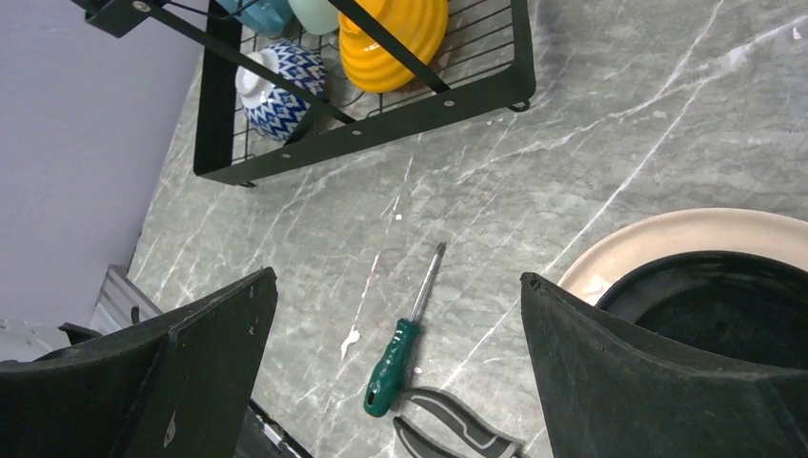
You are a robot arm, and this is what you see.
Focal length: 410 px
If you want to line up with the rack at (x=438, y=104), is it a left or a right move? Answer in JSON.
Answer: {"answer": "right"}
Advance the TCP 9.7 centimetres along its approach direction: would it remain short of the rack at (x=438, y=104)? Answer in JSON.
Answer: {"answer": true}
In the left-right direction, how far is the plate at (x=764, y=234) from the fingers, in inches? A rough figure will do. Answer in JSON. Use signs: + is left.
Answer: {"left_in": -8}
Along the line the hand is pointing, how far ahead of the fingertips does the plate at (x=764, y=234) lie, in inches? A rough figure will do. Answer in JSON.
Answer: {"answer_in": 3}
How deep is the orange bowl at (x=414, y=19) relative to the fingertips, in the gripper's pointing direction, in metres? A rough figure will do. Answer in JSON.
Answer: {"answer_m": 0.30}
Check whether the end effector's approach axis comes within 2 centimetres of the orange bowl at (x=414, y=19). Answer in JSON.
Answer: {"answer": false}
